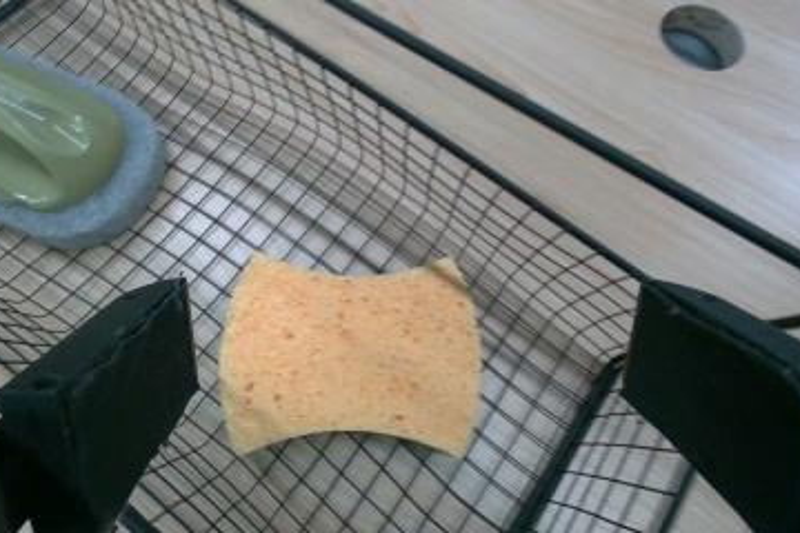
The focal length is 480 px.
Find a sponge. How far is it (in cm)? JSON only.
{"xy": [352, 358], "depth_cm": 18.8}
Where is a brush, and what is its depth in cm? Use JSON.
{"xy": [18, 134], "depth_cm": 19.2}
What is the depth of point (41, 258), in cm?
21.7
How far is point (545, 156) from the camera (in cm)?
25.0
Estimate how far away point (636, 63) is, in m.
0.273
